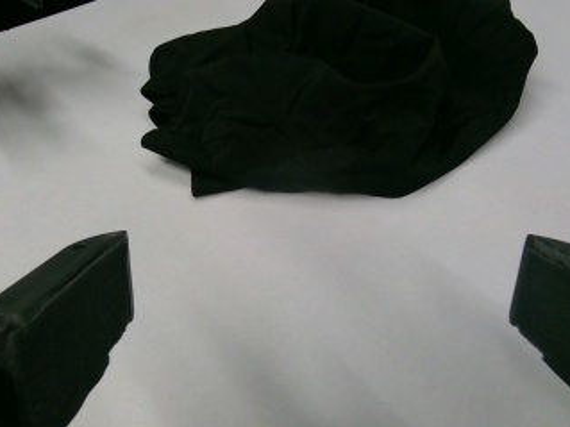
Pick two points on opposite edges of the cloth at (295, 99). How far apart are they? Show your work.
Actual size ≈ 23.9 cm
Endpoints: (147, 99), (519, 99)
Apparent size = 519 − 147 = 372 px
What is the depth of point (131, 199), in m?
0.22
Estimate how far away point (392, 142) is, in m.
0.19
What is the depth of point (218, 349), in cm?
15.4
